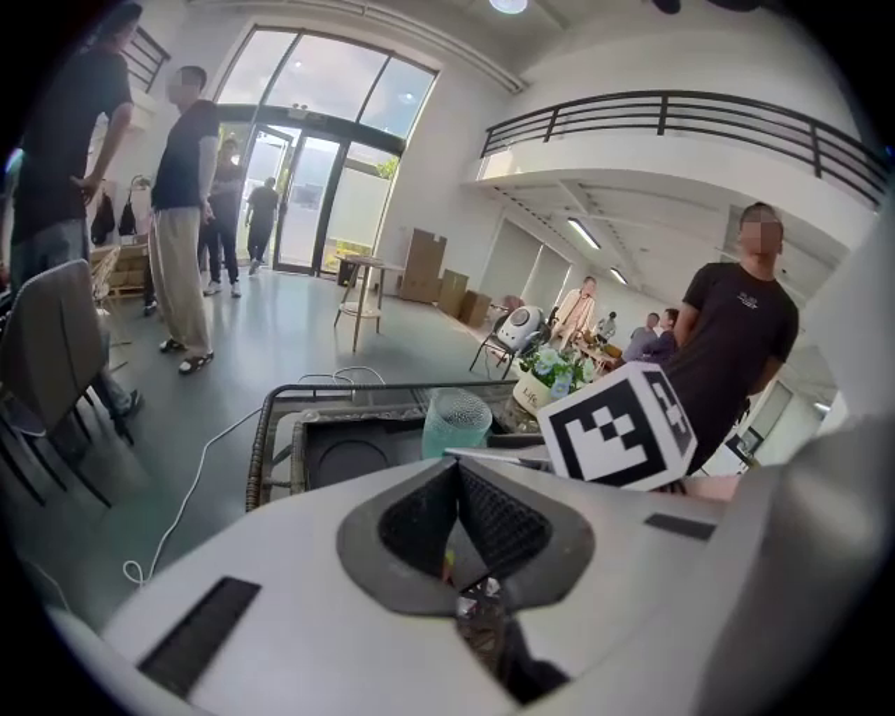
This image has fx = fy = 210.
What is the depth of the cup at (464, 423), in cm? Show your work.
Real size ≈ 8.0 cm
Endpoints: (424, 423), (491, 423)
Size in the image = 491 - 424 = 67 px
Depth = focal length * real size / size in the image = 210 * 8.0 / 67 = 25.1 cm
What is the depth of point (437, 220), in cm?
336.3
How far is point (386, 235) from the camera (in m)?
3.189
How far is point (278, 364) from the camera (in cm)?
121.3
